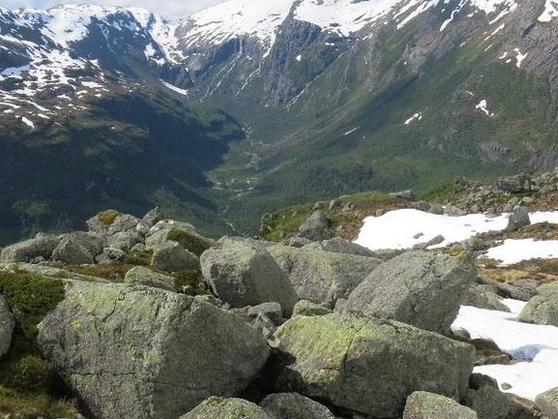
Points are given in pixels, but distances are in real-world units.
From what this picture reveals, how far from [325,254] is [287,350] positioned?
1479 centimetres

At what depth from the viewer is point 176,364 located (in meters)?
22.1

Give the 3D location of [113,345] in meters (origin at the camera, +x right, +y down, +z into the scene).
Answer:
(-6.64, 5.42, 22.60)

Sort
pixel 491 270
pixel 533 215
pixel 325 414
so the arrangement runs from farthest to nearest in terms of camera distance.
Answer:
pixel 533 215 > pixel 491 270 > pixel 325 414

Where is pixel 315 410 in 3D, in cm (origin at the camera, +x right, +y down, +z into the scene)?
(138, 773, 2244)

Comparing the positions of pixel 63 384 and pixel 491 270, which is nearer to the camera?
pixel 63 384

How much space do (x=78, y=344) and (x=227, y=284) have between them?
11.6 m

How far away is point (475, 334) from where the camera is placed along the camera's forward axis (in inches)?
1448

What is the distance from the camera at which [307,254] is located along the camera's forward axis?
3979 centimetres

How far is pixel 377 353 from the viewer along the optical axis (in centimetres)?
2383

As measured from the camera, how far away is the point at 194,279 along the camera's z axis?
37.1 meters

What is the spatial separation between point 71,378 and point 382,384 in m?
12.7

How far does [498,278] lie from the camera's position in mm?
55843

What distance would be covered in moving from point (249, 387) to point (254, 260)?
9672 millimetres

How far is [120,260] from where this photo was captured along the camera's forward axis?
146 feet

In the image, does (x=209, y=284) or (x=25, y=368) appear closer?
(x=25, y=368)

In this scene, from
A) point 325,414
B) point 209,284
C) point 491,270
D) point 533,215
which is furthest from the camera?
point 533,215

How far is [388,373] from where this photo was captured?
23.9 m

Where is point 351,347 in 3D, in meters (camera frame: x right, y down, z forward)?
(2.97, 5.70, 23.93)

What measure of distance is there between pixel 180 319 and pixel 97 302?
157 inches

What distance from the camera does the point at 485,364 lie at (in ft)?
107

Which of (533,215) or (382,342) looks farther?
(533,215)

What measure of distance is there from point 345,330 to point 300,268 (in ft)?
47.8
